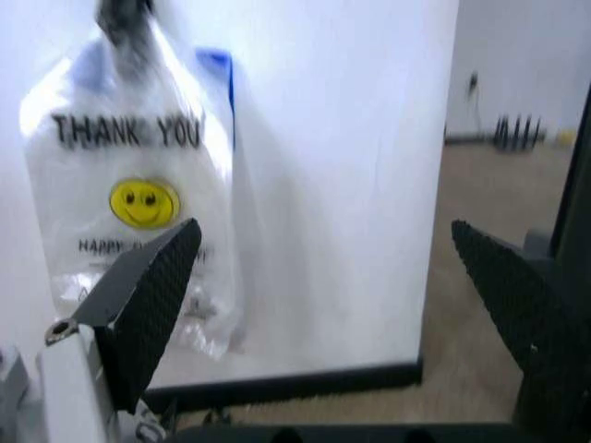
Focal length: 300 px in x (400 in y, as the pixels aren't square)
Depth reading at the bunched handles located at <120, 19>?
Its depth is about 380 mm.
Estimate the depth separation of pixel <516, 139> relative to pixel <18, 281>.
Around 1759 mm deeper.
Is pixel <548, 208> nearer than 3000 mm to the camera or not? Write 1 for yes and 0 for no.
1
So how far away from us is pixel <499, 129> in this picture?
Pixel <499, 129> sits about 2303 mm away.
I want to know how far pixel <396, 233> is from the camera.
Estimated at 538 mm.
Kindly provide the distance between the bunched handles located at <120, 19> and pixel <414, 139>.
Around 446 mm, point to point.
Is pixel <414, 139> out past 1000 mm from the camera? Write 1 for yes and 0 for no.
0
